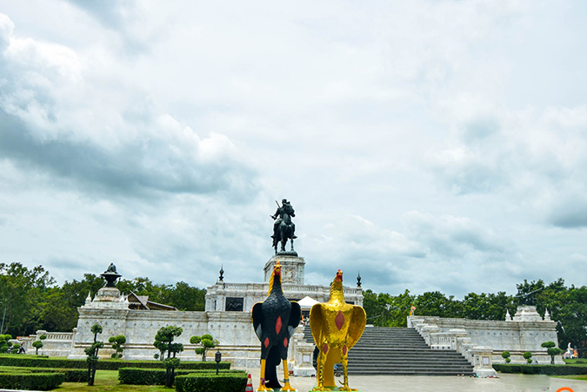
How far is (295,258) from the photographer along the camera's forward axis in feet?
157

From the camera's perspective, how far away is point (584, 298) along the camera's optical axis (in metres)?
65.2

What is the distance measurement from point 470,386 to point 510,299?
155 feet

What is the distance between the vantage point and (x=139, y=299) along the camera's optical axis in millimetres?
51339

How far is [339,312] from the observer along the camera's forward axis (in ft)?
54.1

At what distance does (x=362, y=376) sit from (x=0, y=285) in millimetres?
49322

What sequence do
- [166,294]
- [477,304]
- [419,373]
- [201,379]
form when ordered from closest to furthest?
[201,379]
[419,373]
[477,304]
[166,294]

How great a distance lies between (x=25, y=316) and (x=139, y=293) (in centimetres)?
1629

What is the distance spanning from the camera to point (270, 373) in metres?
16.6

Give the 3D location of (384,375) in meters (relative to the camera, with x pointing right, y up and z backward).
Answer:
(5.59, -10.94, -27.54)

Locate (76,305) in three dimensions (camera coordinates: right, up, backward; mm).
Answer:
(-29926, -15092, -63527)

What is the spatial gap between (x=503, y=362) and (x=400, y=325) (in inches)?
1038

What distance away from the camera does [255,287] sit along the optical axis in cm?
4565

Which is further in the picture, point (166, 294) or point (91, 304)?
point (166, 294)

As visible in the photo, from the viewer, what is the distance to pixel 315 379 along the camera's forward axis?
2408cm

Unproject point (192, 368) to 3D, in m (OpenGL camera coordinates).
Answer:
(-5.11, -8.75, -23.27)

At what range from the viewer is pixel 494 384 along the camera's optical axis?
2246cm

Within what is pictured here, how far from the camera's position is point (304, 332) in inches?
1353

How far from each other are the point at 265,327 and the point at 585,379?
21.8 metres

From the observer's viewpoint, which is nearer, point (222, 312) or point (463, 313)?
point (222, 312)

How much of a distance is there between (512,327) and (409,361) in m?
14.7

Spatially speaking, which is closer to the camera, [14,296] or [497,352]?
[497,352]

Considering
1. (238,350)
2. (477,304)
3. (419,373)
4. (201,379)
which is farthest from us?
(477,304)
